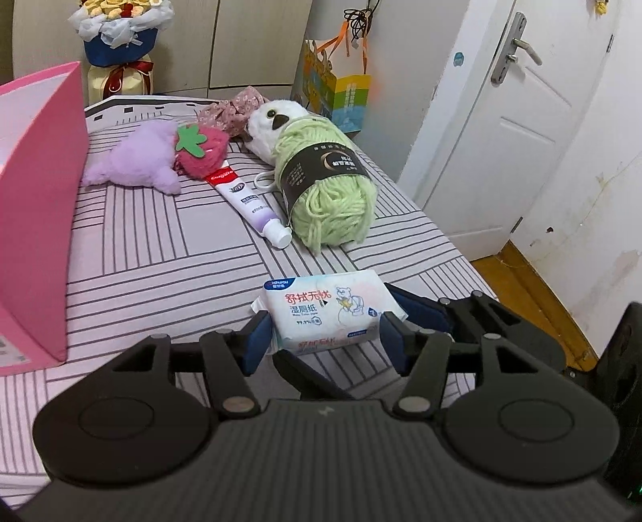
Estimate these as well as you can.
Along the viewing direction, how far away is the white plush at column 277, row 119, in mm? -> 284 mm
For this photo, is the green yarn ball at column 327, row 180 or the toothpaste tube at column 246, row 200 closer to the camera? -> the green yarn ball
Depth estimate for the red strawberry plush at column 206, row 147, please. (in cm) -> 26.8 cm
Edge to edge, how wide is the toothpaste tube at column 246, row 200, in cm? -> 2.3 cm
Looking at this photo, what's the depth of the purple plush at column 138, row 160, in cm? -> 24.0 cm
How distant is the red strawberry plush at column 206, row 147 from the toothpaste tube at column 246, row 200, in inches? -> 3.0 in
